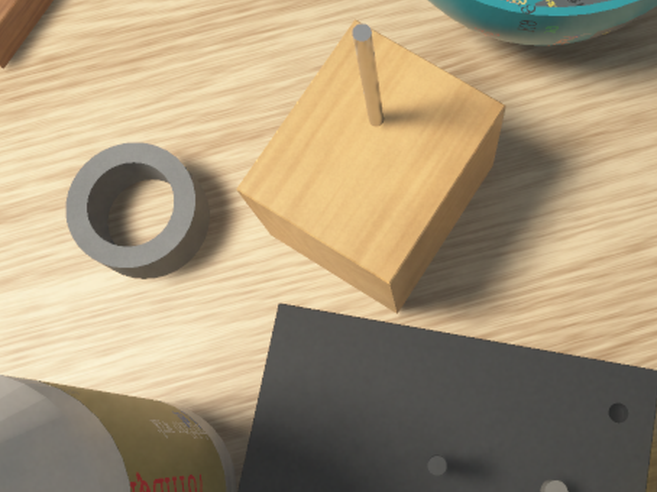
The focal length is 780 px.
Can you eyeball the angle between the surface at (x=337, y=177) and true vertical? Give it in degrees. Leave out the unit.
90
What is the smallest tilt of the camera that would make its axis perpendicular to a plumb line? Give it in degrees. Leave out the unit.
74
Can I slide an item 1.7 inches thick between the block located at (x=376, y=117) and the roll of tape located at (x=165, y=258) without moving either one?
no
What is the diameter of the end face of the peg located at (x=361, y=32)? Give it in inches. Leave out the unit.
0.2
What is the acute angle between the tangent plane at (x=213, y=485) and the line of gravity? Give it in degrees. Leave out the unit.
0
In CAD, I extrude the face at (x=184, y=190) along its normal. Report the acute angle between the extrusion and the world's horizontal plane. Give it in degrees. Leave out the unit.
89
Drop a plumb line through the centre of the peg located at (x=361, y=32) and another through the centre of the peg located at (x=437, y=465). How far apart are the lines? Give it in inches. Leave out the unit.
4.3
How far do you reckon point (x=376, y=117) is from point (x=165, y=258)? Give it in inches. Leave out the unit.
3.8
